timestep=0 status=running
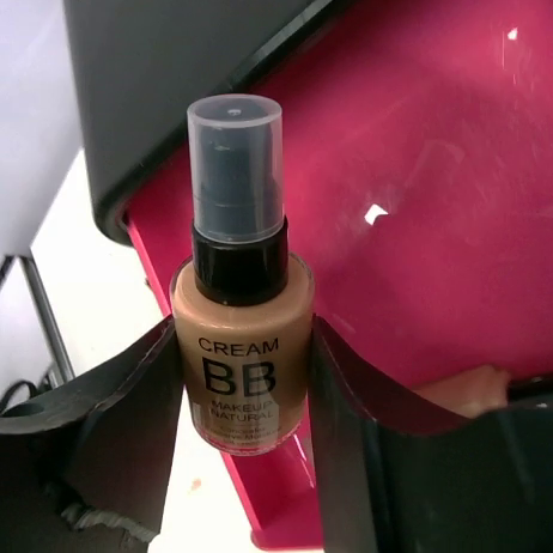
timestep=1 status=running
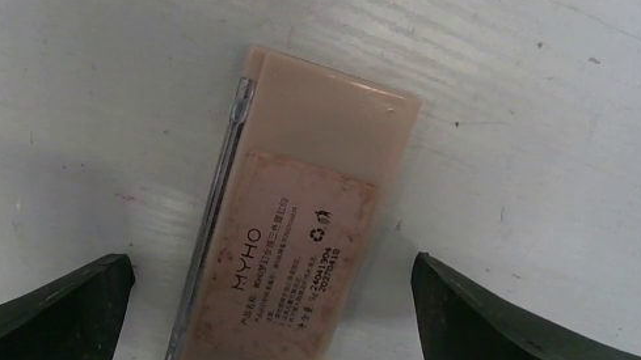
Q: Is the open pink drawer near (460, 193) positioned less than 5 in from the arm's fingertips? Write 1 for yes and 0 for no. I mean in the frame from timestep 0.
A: 1
